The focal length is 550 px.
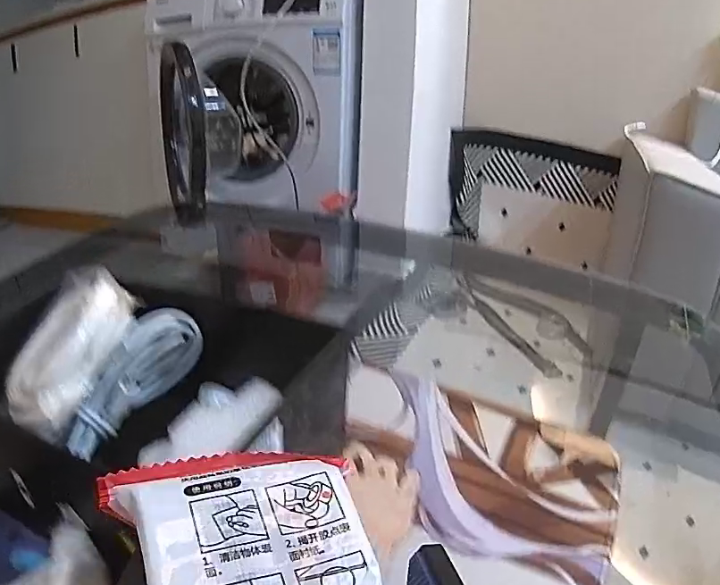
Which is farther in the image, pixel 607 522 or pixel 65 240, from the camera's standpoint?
pixel 65 240

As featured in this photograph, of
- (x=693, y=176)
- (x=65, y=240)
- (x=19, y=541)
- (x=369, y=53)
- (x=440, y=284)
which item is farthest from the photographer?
(x=65, y=240)

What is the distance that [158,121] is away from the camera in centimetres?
146.7

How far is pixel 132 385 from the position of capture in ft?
0.793

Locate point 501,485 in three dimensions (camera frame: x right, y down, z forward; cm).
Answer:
(7.3, 9.3, 25.6)

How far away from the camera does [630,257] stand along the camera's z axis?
980 millimetres

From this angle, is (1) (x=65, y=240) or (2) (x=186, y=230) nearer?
(2) (x=186, y=230)

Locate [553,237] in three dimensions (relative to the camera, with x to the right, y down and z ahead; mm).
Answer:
(627, -202, 1716)

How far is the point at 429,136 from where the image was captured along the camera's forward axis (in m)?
1.400

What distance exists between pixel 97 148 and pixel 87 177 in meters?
0.140

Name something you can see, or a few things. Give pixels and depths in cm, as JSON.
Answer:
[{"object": "printed picture mat", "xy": [514, 466], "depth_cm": 26.9}]

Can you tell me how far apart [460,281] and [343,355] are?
333 mm

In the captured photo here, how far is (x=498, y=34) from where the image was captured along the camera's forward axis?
5.075 feet

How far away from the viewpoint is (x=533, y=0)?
4.777 ft

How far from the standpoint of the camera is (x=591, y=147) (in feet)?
5.132

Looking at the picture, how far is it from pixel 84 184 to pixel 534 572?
2.037 metres

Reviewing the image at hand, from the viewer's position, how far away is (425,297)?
0.506m

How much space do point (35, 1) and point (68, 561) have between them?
109.58 inches
